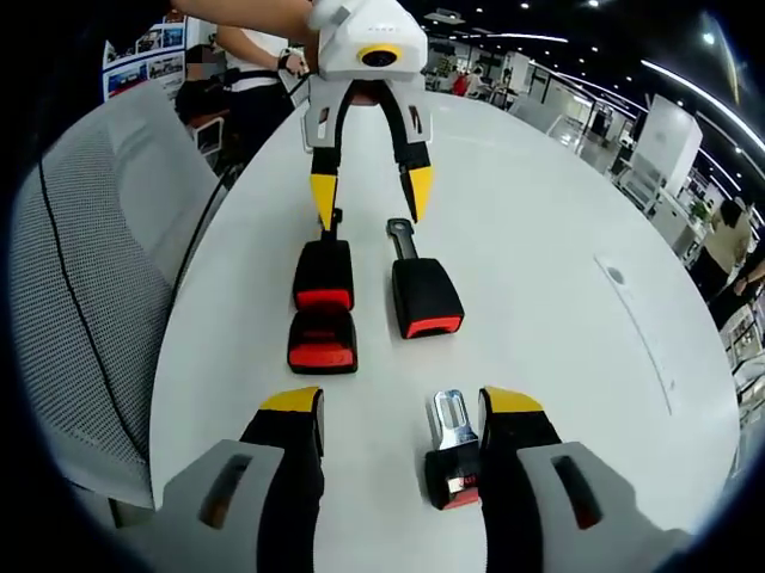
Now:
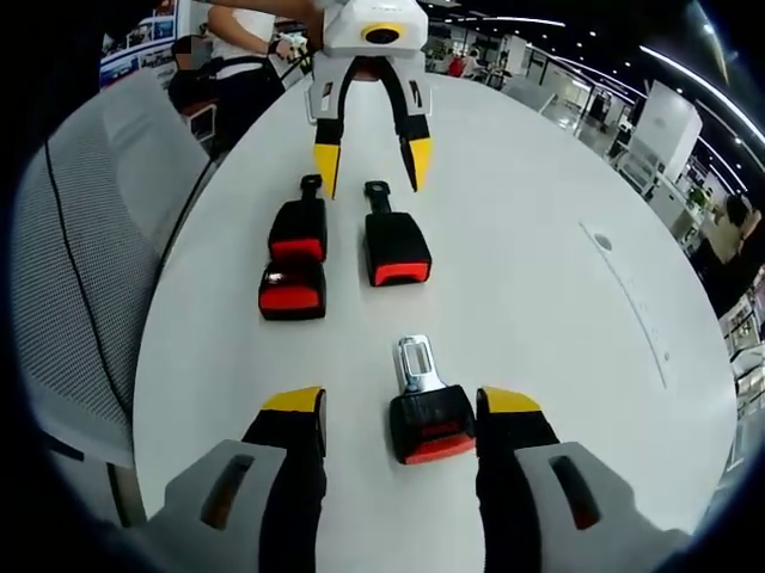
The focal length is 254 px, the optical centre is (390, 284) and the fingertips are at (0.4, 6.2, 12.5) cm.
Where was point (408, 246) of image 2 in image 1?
[439, 297]
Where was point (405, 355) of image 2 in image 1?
[438, 410]
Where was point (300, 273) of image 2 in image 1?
[332, 329]
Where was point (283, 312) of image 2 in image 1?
[315, 368]
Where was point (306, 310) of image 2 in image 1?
[339, 367]
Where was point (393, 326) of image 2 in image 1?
[426, 380]
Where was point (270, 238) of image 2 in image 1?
[295, 285]
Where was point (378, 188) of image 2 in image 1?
[400, 226]
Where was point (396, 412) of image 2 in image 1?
[431, 464]
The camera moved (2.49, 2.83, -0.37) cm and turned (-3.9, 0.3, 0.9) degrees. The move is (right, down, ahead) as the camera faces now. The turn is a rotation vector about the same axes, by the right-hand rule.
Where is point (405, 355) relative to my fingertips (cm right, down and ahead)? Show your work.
Match in image 1: (438, 410)
Lens distortion: too large to triangulate
Depth ~ 17.7 cm
Right of the camera ~ 1.1 cm
Down from the camera ~ 5.1 cm
From the fingertips = (right, down, depth) - fingertips = (1.1, 5.1, 17.7) - (0.4, 6.2, 12.5) = (0.7, -1.1, 5.2) cm
Between the fingers? no
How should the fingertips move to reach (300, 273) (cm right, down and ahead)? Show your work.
Match in image 1: (332, 329)
Lens distortion: small
With the camera's turn undone = (332, 329) rotated by (3.9, -0.3, -0.9) degrees = (332, 312)
Parallax in y = 312 - 273 = 39 px
Pixels from centre = 312 - 284 = 28 px
Depth = (focal length * move down - pixels from centre * move ahead) / parallax = (254 * 2.83 - 28 * (-0.37)) / 39 = (718.82 - (-10.36)) / 39 = 729.18 / 39 = 18.7 cm
Right of the camera ~ -6.9 cm
Down from the camera ~ -0.8 cm
From the fingertips = (right, down, depth) - fingertips = (-6.9, -0.8, 18.7) - (0.4, 6.2, 12.5) = (-7.3, -7.0, 6.2) cm
Between the fingers? no
